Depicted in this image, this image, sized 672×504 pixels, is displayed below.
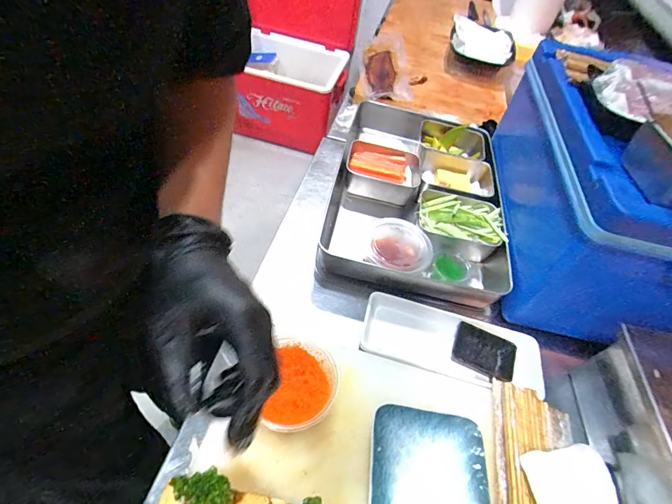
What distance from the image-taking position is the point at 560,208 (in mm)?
467

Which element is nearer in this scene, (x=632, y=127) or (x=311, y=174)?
(x=632, y=127)

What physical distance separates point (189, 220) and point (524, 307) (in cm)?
57.2

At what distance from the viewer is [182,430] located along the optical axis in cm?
40.0

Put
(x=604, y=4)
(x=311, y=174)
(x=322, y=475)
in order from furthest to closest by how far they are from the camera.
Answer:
(x=604, y=4) > (x=311, y=174) > (x=322, y=475)

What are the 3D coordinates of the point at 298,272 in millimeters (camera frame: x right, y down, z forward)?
(-81, 44, 771)

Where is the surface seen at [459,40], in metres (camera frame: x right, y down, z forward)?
(0.323, -0.555, 0.949)

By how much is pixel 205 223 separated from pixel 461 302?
410 millimetres

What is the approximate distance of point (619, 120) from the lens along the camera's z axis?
0.449 meters

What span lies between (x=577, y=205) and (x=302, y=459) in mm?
419

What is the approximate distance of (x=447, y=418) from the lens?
0.412m

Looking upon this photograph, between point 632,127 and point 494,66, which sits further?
point 494,66

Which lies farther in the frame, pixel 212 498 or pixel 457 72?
pixel 457 72

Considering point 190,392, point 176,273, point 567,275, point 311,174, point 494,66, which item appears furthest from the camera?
point 494,66

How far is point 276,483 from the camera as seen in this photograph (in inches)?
14.34

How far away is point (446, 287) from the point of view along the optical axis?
1.717 ft

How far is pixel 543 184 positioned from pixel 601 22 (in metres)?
1.065

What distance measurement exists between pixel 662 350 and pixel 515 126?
1.380 feet

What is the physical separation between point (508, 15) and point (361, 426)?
1.418m

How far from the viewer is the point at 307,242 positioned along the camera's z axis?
0.763 m

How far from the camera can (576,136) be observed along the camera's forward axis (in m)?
0.447

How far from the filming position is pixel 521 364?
1.593ft

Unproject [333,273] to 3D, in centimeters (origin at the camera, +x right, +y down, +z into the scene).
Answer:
(-0.4, 3.2, 54.1)
